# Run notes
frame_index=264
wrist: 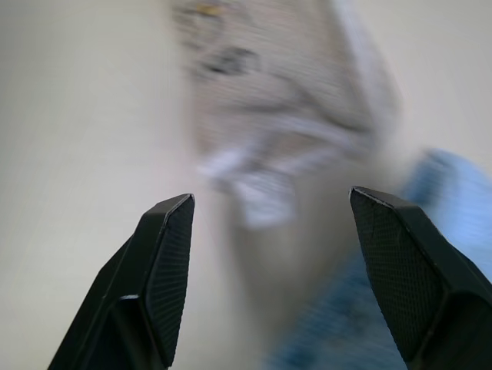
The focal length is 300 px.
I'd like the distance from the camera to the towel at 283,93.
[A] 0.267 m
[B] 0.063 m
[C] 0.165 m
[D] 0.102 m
C

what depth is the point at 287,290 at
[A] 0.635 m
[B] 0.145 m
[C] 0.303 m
B

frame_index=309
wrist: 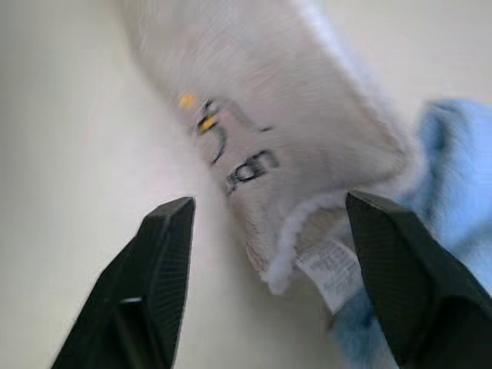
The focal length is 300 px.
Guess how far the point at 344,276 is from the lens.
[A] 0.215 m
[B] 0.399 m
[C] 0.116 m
C

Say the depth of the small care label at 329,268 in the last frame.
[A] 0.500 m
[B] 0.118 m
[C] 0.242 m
B

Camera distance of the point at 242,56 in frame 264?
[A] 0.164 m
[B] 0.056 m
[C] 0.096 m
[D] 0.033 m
A

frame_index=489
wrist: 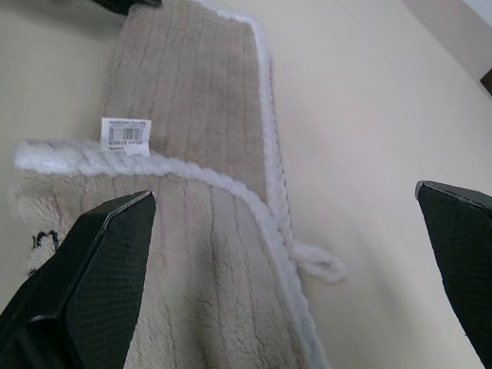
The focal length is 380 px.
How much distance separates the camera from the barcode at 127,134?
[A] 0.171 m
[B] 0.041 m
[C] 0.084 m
A

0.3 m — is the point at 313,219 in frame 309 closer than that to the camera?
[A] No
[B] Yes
B

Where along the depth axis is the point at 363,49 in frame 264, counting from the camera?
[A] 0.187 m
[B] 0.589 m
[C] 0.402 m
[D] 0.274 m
A

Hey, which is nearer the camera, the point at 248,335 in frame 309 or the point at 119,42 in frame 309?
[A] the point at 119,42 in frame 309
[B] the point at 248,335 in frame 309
B

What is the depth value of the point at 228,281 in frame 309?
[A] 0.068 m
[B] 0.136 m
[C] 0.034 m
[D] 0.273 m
B

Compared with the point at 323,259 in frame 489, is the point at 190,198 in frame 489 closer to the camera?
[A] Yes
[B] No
A

